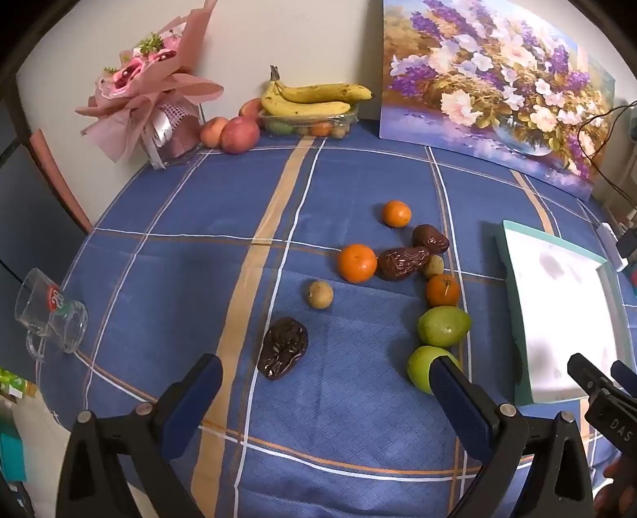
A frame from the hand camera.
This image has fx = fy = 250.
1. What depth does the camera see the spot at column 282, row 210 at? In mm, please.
about 323 mm
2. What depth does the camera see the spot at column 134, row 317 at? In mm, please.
about 241 mm
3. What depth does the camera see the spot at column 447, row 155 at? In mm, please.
about 401 mm
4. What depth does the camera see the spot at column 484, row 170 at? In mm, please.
about 375 mm
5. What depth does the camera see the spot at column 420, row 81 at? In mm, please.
about 339 mm
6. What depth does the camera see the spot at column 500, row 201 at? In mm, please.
about 321 mm
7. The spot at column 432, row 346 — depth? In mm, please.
about 192 mm
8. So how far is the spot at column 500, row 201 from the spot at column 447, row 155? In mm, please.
about 140 mm
